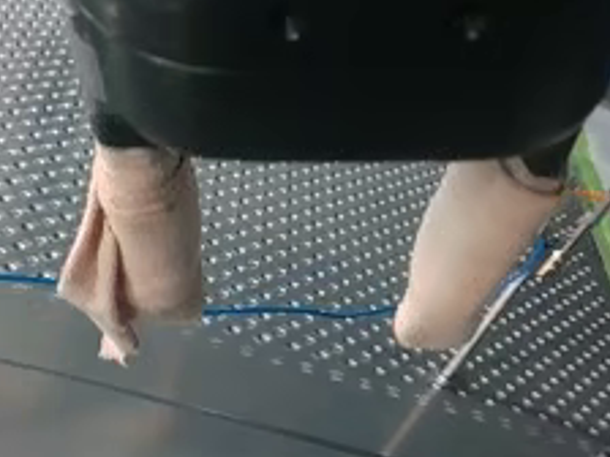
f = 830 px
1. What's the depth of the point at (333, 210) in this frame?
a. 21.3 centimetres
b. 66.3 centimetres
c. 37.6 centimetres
b. 66.3 centimetres
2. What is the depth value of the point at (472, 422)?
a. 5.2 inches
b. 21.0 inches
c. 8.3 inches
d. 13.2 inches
b. 21.0 inches
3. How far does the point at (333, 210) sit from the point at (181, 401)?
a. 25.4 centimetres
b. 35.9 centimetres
a. 25.4 centimetres
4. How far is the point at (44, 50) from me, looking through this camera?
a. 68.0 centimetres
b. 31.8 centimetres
a. 68.0 centimetres
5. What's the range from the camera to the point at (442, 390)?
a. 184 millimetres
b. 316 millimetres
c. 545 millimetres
c. 545 millimetres
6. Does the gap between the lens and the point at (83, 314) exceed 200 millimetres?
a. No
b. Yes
b. Yes
